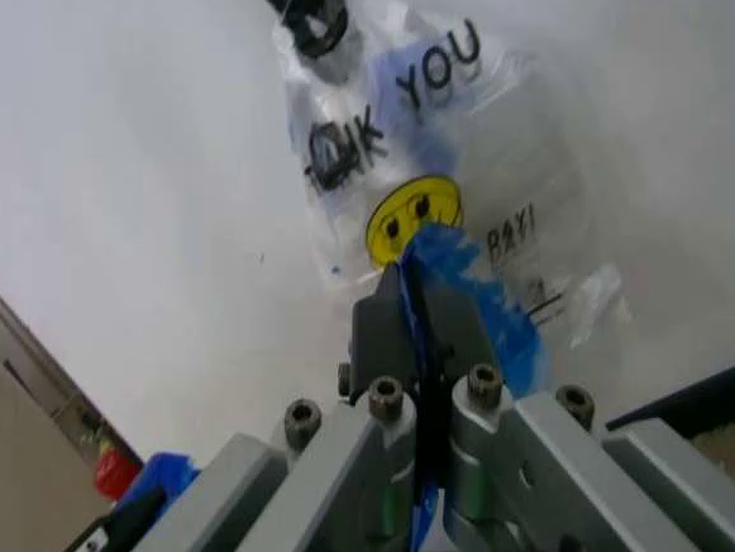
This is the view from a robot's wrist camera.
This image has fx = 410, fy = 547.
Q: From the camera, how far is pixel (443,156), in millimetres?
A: 398 millimetres
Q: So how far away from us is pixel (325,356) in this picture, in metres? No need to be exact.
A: 0.60 metres
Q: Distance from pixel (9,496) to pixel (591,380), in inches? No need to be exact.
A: 82 inches
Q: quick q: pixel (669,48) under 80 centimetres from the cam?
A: yes
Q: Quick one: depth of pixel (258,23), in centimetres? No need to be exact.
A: 45 centimetres
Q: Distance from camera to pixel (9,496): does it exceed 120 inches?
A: no
